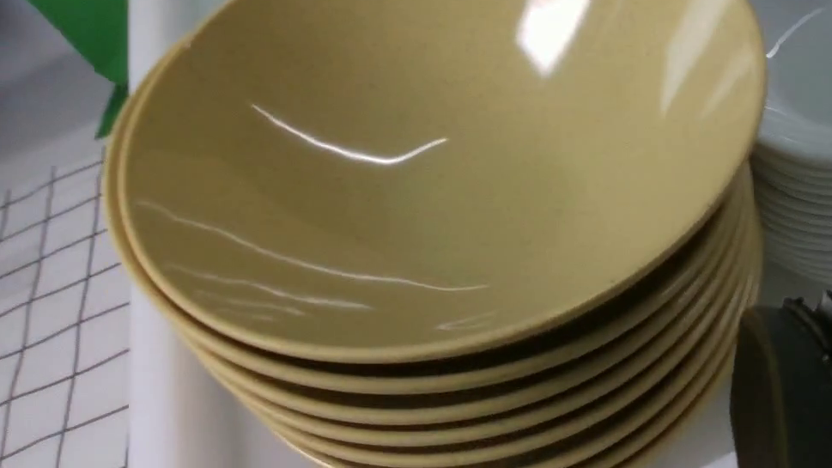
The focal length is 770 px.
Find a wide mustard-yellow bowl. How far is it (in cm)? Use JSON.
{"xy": [439, 132], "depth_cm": 34.8}
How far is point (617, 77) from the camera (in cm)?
30.7
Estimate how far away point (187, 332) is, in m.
0.215
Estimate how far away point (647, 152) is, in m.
0.283
